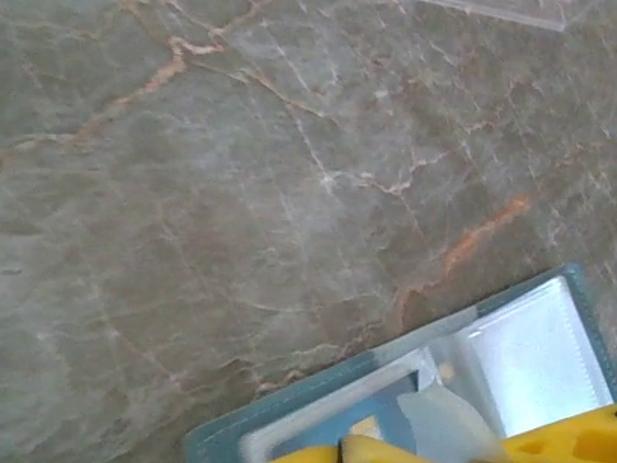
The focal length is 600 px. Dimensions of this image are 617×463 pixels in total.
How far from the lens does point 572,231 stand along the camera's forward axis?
23.2 cm

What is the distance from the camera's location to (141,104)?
0.148 m

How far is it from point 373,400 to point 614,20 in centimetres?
23.9

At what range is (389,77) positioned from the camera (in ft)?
0.643

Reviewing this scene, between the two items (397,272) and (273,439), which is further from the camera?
(397,272)

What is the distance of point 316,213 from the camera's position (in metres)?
0.169

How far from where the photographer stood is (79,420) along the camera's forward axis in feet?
0.410

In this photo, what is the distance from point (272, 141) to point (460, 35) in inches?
3.91

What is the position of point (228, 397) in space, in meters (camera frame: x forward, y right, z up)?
(0.143, -0.019, -0.040)

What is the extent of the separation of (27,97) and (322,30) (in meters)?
0.089

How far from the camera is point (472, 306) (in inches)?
7.51

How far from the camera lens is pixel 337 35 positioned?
0.618 feet

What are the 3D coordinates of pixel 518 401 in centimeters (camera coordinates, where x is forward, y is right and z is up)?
(18.7, 6.8, -5.5)

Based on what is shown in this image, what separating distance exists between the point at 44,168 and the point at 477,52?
0.162m

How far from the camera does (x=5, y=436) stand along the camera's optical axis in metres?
0.117

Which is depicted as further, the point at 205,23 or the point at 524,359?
the point at 524,359

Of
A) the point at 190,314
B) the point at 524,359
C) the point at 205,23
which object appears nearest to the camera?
the point at 190,314

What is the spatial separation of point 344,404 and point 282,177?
6.4cm

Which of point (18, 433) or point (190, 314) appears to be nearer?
point (18, 433)

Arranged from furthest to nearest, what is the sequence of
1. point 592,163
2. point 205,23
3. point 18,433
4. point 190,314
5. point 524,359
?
point 592,163, point 524,359, point 205,23, point 190,314, point 18,433

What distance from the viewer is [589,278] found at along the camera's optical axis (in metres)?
0.231

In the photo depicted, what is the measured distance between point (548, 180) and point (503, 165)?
0.085 ft

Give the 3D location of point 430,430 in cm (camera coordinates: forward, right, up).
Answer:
(14.2, 3.0, -4.9)
